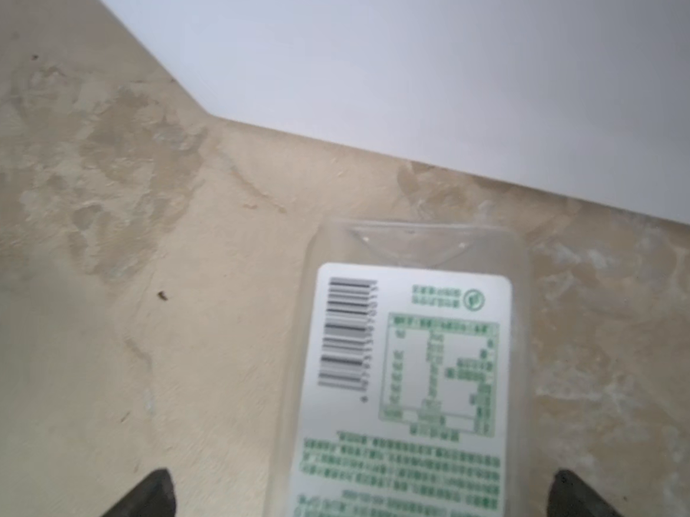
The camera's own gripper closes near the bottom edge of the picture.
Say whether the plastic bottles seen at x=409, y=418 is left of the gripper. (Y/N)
N
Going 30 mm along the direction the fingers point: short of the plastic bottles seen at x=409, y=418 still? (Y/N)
N
